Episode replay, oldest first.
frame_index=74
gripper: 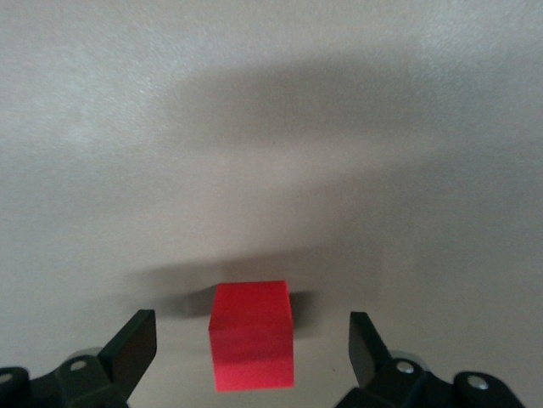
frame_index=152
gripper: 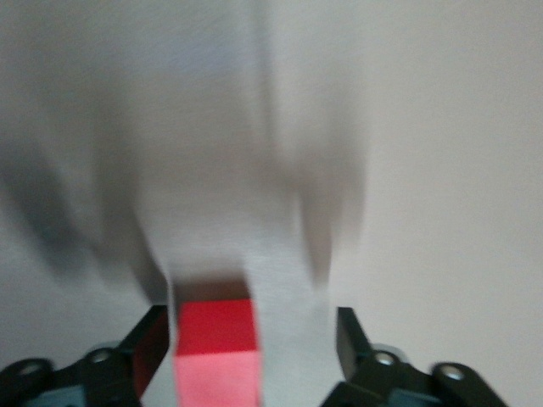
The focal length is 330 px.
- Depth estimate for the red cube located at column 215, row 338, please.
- 5.4 inches
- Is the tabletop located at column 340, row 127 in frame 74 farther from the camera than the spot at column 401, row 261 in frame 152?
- no
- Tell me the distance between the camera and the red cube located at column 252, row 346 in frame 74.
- 5.1 inches
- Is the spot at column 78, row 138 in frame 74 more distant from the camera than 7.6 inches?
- no
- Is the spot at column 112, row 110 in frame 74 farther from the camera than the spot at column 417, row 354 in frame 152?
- no
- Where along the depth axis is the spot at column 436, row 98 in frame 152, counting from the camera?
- 5.4 inches
